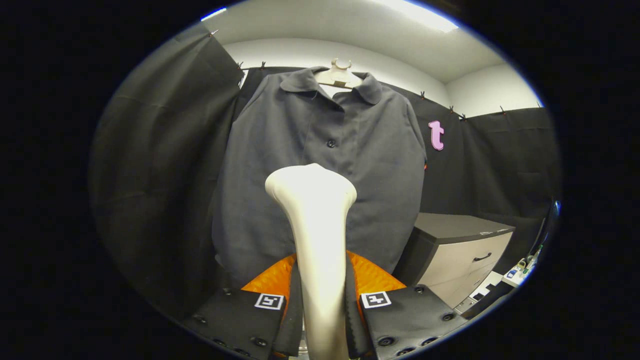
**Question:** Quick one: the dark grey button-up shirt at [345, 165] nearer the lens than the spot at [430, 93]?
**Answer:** yes

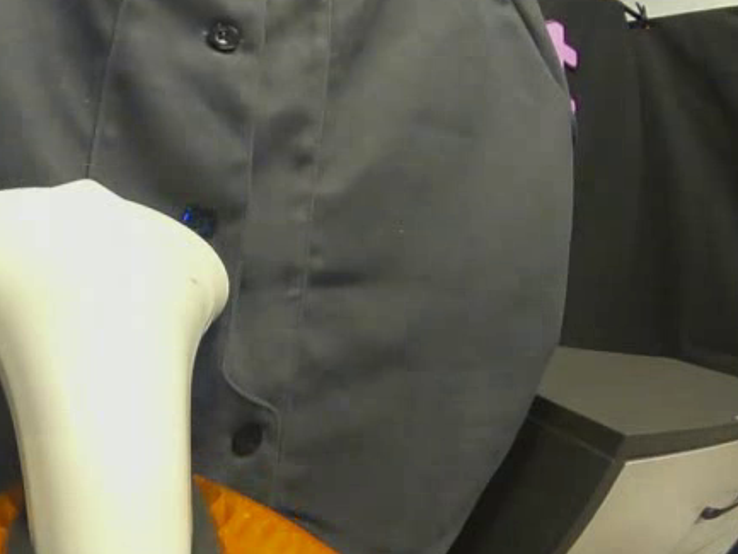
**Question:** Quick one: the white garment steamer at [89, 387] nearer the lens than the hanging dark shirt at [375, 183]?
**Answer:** yes

